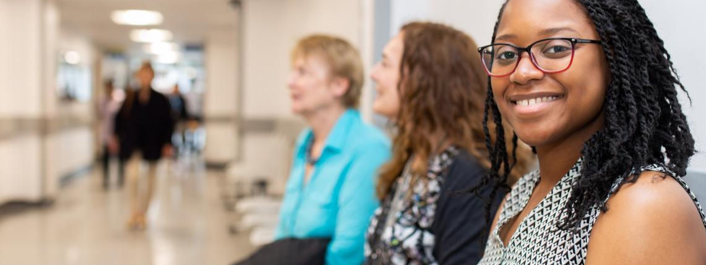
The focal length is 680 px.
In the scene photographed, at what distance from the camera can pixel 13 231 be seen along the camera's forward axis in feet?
21.2

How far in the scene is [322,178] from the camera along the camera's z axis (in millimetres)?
2261

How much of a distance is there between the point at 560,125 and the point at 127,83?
8.15 m

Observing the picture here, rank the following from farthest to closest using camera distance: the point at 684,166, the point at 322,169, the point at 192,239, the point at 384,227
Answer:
the point at 192,239 > the point at 322,169 > the point at 384,227 > the point at 684,166

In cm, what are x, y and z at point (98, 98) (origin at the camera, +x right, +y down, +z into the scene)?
(-587, -79, 1568)

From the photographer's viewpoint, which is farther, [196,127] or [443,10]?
[196,127]

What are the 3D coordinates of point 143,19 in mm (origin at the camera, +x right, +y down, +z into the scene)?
(-3402, -1836, 11083)

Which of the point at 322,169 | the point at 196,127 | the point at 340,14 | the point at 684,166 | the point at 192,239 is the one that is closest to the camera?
the point at 684,166

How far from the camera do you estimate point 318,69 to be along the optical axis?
2474 mm

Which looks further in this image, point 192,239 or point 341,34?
point 192,239

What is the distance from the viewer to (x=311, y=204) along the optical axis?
2235 millimetres

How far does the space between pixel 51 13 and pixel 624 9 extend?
895 centimetres

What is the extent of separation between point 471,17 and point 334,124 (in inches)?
25.2

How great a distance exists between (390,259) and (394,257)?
14mm

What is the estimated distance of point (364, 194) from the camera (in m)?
2.12

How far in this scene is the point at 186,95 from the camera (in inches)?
624

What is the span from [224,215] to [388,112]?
5.89 m

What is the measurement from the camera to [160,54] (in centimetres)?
1877

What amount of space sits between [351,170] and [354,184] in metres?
0.06

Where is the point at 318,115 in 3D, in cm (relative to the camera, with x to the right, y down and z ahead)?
(-13, -6, 251)

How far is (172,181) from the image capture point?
10679mm

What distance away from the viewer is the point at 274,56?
867cm

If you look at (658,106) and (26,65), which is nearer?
(658,106)
